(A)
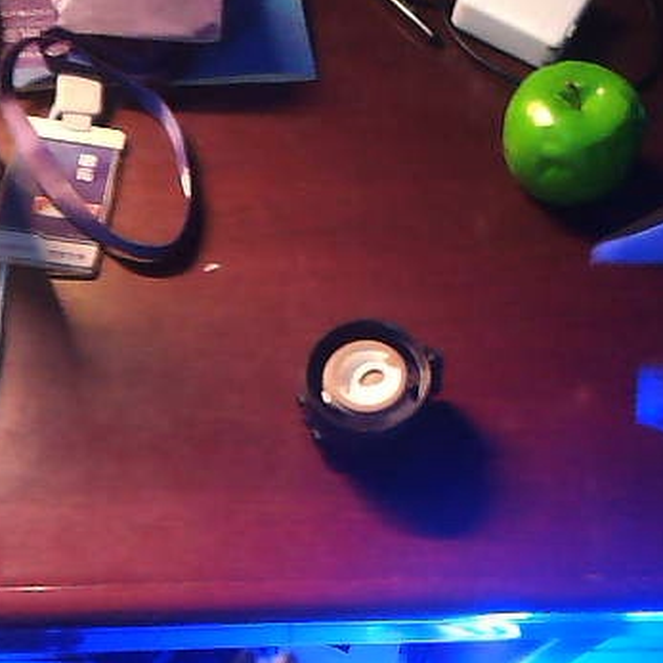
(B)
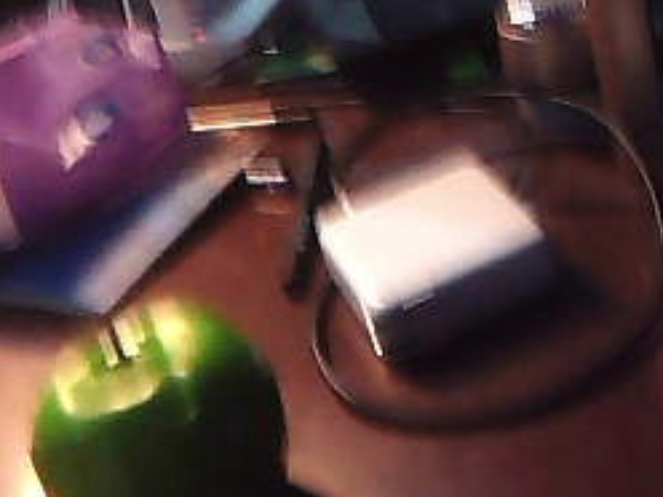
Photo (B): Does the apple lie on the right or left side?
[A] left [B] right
A
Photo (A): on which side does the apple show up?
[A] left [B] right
B
